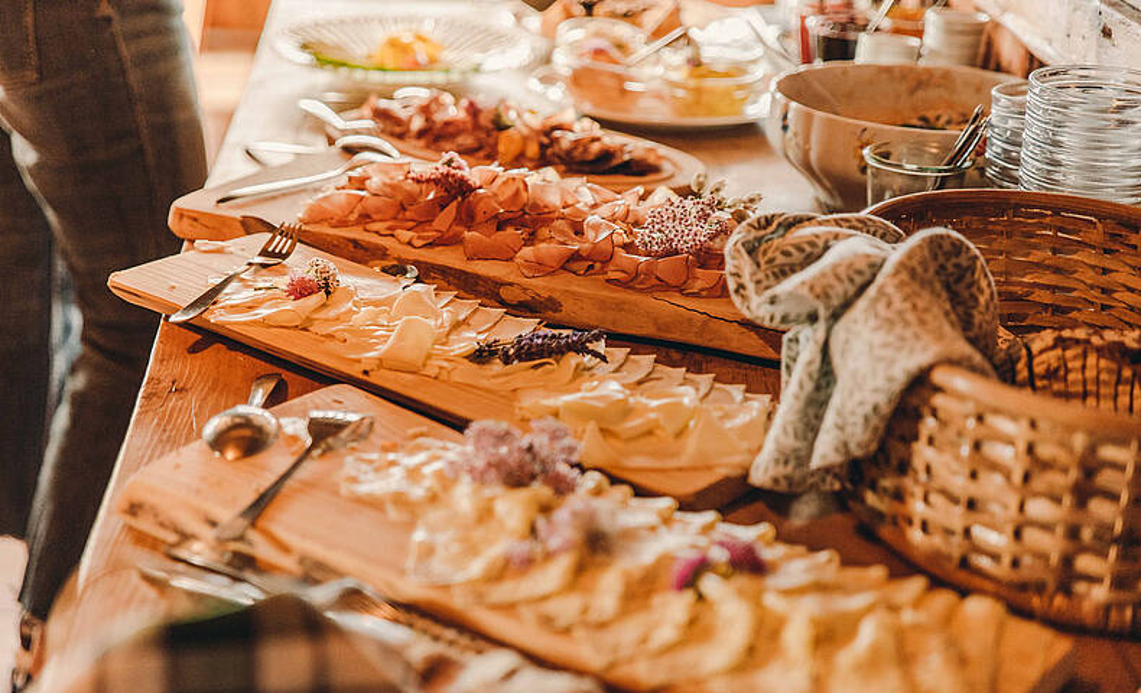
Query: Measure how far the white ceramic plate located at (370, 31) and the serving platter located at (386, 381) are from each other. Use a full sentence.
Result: A straight line from the white ceramic plate located at (370, 31) to the serving platter located at (386, 381) would be 95.2 centimetres long.
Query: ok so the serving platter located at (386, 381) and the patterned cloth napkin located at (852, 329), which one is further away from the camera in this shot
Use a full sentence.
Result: Of the serving platter located at (386, 381) and the patterned cloth napkin located at (852, 329), the more remote from the camera is the serving platter.
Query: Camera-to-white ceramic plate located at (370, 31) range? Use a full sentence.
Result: Seen from the camera, the white ceramic plate located at (370, 31) lies at a depth of 204.3 centimetres.
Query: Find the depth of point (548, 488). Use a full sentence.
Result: The distance from the camera to point (548, 488) comes out to 103.5 centimetres.
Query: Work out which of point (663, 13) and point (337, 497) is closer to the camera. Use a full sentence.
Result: From the camera's viewpoint, the closer of point (663, 13) and point (337, 497) is point (337, 497).
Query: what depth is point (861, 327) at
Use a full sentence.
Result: The depth of point (861, 327) is 102.7 centimetres.
